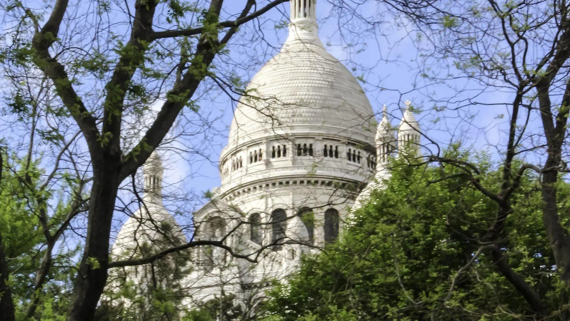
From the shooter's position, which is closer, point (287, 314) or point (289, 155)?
point (287, 314)

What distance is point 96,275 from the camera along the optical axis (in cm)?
803

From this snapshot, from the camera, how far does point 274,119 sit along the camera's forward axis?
9.48 meters

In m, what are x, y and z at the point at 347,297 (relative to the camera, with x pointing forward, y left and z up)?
(14.61, -0.93, -2.05)

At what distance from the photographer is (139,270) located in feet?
69.7

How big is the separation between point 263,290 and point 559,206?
9513 millimetres

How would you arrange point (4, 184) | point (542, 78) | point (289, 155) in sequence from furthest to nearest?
point (289, 155) > point (4, 184) > point (542, 78)

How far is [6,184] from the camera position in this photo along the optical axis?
13578mm

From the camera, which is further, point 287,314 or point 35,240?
point 287,314

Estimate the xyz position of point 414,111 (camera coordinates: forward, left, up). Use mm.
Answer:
(10234, -1354, 514)

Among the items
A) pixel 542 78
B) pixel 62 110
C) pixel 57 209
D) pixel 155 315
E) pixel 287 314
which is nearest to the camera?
pixel 62 110

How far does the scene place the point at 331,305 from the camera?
63.0 feet

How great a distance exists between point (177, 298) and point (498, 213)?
357 cm

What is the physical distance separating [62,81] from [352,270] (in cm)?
396

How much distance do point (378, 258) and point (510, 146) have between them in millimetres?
8135

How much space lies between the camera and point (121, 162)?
8281mm

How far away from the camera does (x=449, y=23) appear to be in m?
9.51

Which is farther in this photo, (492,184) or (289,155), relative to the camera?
(289,155)

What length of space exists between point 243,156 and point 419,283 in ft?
162

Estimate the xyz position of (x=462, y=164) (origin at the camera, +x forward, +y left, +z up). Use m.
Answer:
(9.97, -1.81, -0.04)

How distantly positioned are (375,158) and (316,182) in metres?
53.4

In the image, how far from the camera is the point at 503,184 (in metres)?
10.4

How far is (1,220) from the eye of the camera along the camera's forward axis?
15273mm
